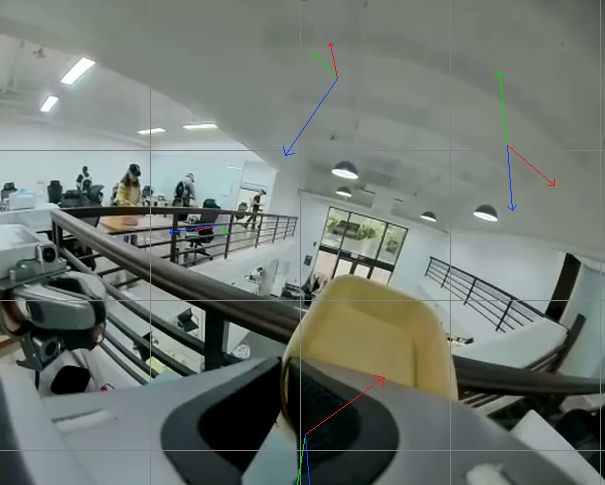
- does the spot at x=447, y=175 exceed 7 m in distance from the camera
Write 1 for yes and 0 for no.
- 0
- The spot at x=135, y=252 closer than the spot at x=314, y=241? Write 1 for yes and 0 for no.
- 1
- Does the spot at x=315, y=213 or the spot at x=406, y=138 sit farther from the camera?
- The spot at x=315, y=213, I'd say.
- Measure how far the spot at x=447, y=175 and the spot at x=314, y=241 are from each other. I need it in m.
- roughly 5.33 m
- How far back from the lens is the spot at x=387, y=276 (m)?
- Estimated at 7.81 m.
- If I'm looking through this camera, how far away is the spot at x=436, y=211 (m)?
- Depth: 6.52 m.
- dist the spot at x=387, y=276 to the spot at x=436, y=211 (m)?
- 3.30 m
